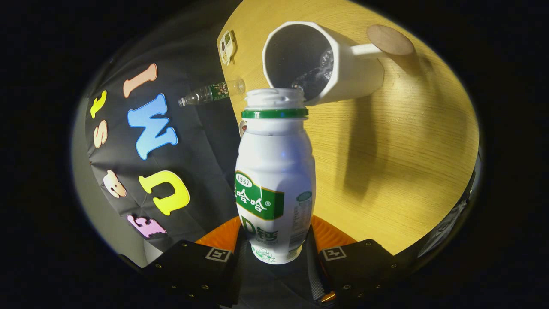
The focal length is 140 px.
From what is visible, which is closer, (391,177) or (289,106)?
(289,106)

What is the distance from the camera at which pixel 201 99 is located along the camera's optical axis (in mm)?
349

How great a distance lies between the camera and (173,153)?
0.60m

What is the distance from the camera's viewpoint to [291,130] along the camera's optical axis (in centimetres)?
7.2

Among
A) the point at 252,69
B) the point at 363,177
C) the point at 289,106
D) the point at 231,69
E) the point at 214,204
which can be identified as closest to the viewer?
the point at 289,106

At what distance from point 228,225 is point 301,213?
0.237ft

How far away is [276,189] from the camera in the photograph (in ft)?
0.24

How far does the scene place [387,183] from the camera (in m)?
0.13

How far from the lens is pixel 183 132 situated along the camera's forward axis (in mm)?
603

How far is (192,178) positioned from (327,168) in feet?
2.35

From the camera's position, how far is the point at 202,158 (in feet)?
2.21

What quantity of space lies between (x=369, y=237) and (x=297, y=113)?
269 millimetres

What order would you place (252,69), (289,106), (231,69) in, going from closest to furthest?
1. (289,106)
2. (252,69)
3. (231,69)

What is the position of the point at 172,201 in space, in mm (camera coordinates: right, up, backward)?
(-627, -277, -620)

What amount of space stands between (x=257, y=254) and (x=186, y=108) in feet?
2.58

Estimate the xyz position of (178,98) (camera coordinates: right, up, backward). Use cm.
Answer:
(-54.3, 38.1, -53.9)

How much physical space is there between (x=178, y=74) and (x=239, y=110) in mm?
522

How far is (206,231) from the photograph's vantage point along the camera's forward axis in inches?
28.79

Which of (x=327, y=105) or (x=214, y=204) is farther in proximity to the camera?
(x=214, y=204)

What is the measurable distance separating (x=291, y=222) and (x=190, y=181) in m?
0.77

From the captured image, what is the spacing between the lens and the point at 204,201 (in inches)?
27.95

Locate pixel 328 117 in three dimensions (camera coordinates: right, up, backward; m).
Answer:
(0.069, 0.068, -0.177)

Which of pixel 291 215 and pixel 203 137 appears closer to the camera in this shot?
pixel 291 215
